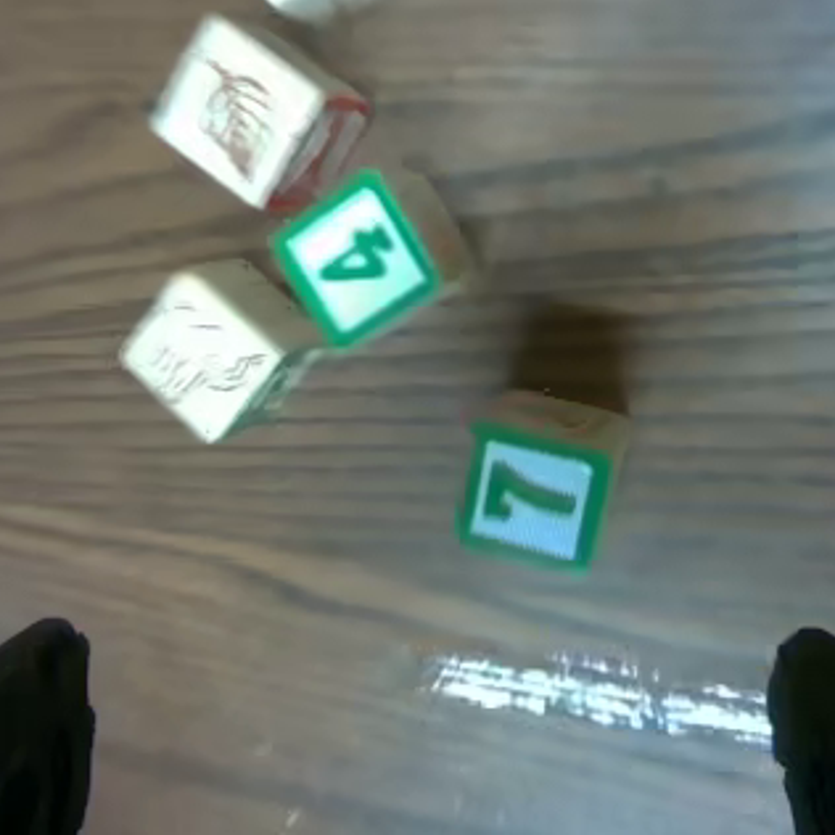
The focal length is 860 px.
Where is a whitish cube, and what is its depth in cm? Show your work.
Location: (223, 350)
Edges: (166, 406), (276, 289)
Size in the image = sqrt((276 - 166)**2 + (406 - 289)**2) = 161 px
Actual size ~ 3.8 cm
Depth = focal length * actual size / size in the image = 860 * 3.8 / 161 = 20.3 cm
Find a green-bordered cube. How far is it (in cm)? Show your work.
Location: (550, 442)
Edges: (472, 462), (608, 496)
Size in the image = sqrt((608 - 472)**2 + (496 - 462)**2) = 140 px
Actual size ~ 2.9 cm
Depth = focal length * actual size / size in the image = 860 * 2.9 / 140 = 17.8 cm
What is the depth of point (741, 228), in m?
0.186
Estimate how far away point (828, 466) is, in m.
0.189
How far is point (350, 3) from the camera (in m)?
0.192
